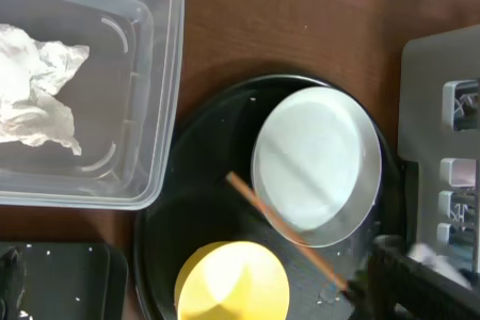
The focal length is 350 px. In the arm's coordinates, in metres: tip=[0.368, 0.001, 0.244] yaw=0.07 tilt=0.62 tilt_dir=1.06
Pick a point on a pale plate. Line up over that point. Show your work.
Pale plate: at (315, 163)
Going straight down, the gripper lands at: (101, 188)
Offset right in the picture ≈ 0.253 m
Offset up in the picture ≈ 0.024 m
Picture right, in the arm's axes = (cos(yaw), sin(yaw)) = (cos(0.07), sin(0.07)) = (0.998, 0.070)
Picture up, in the arm's axes = (-sin(yaw), cos(yaw)) = (-0.070, 0.998)
Move = offset right · picture right + offset up · picture up = 0.253 · (0.998, 0.070) + 0.024 · (-0.070, 0.998) = (0.251, 0.042) m
Goal = tip + move = (0.368, 0.001) + (0.251, 0.042) = (0.619, 0.043) m
Length of the move = √(0.251² + 0.042²) = 0.254 m
Lined up before the move (within 0.02 m)? 0.254 ≥ 0.02, so no
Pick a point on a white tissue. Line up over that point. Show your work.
White tissue: at (11, 89)
Going straight down, the gripper lands at: (101, 188)
Offset right in the picture ≈ -0.074 m
Offset up in the picture ≈ 0.082 m
Picture right, in the arm's axes = (cos(yaw), sin(yaw)) = (cos(0.07), sin(0.07)) = (0.998, 0.070)
Picture up, in the arm's axes = (-sin(yaw), cos(yaw)) = (-0.070, 0.998)
Move = offset right · picture right + offset up · picture up = -0.074 · (0.998, 0.070) + 0.082 · (-0.070, 0.998) = (-0.080, 0.077) m
Goal = tip + move = (0.368, 0.001) + (-0.080, 0.077) = (0.288, 0.078) m
Length of the move = √((-0.080)² + 0.077²) = 0.111 m
Lined up before the move (within 0.02 m)? 0.111 ≥ 0.02, so no
